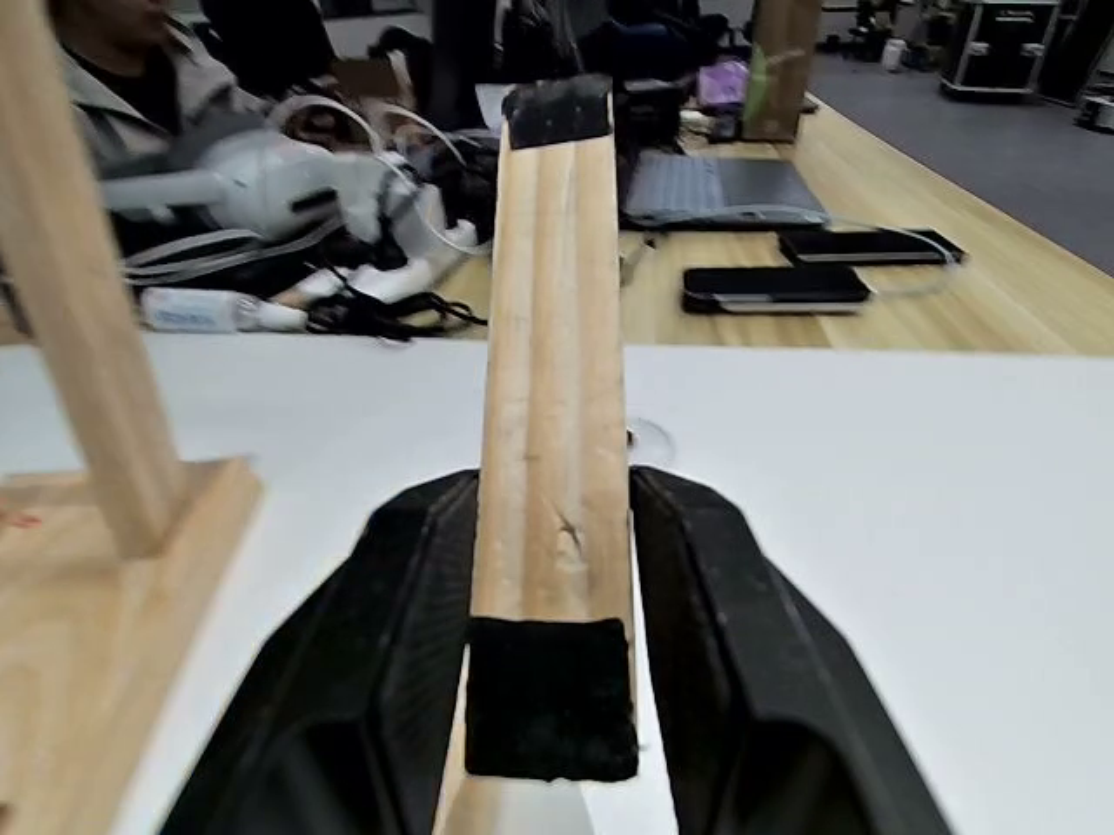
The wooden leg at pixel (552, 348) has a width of 2.9 cm.
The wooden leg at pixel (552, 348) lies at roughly 11.5 cm from the camera.
